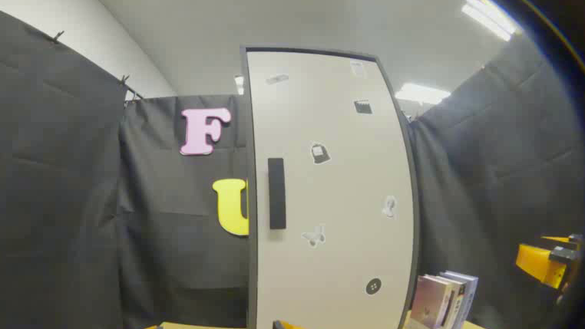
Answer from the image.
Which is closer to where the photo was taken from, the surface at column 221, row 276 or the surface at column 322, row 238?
the surface at column 322, row 238
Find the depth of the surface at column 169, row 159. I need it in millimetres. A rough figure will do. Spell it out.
one thousand two hundred twenty millimetres
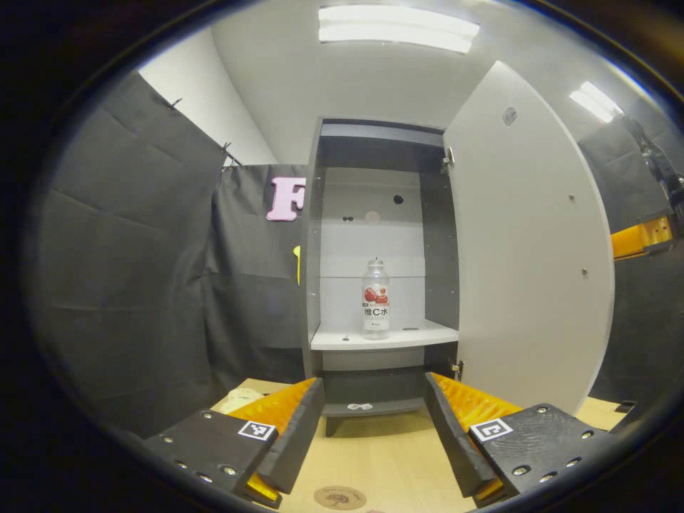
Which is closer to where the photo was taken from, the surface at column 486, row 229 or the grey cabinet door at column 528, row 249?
the grey cabinet door at column 528, row 249
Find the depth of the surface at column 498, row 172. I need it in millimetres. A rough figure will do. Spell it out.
three hundred twenty-eight millimetres
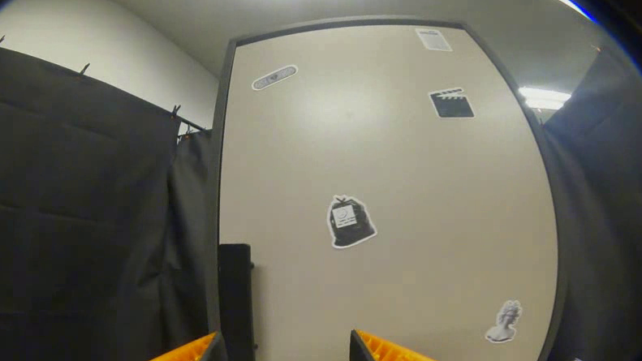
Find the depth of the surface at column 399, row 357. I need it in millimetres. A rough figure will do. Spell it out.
ninety-six millimetres
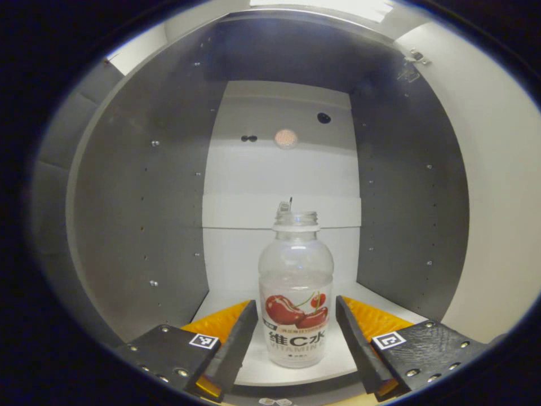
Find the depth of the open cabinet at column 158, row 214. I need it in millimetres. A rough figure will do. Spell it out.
one hundred eighty-four millimetres
